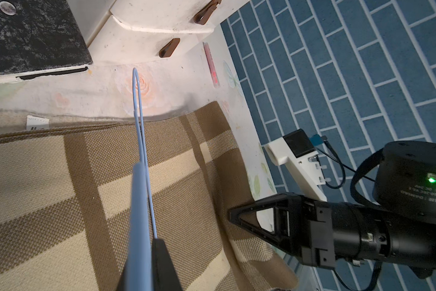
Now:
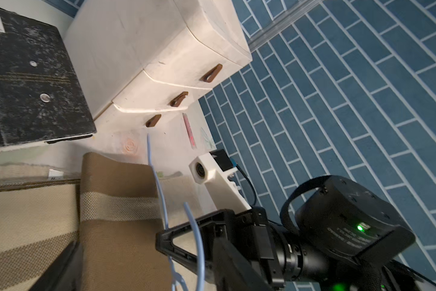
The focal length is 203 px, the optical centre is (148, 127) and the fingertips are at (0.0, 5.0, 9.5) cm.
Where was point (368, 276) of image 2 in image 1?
out of view
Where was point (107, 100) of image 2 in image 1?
[102, 10]
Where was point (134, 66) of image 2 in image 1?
out of view
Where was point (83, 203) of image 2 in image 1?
[80, 160]
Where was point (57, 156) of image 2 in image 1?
[39, 98]
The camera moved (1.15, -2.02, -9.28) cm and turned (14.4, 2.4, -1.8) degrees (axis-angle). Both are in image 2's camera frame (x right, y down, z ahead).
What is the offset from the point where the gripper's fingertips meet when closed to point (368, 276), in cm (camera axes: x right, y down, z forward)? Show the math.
In image 1: out of view, so can't triangulate
Depth by eye: about 19.1 cm
Right of the camera: about 21.0 cm
Down from the camera: about 13.1 cm
From the fingertips = (right, down, depth) - fingertips = (21.0, 13.1, 19.1) - (0.0, 5.0, 9.5) = (21.0, 8.1, 9.6) cm
Would the fingertips close on that exact spot? no
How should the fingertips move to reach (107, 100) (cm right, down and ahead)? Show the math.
In image 1: (102, 10)
Lens distortion: small, but non-square pixels can throw off triangulation
Depth by eye: about 33.3 cm
Right of the camera: about -6.8 cm
Down from the camera: about -4.2 cm
From the fingertips = (right, down, depth) - fingertips = (-6.8, -4.2, 33.3) - (0.0, 5.0, 9.5) = (-6.8, -9.2, 23.8) cm
Would the fingertips close on that exact spot? no
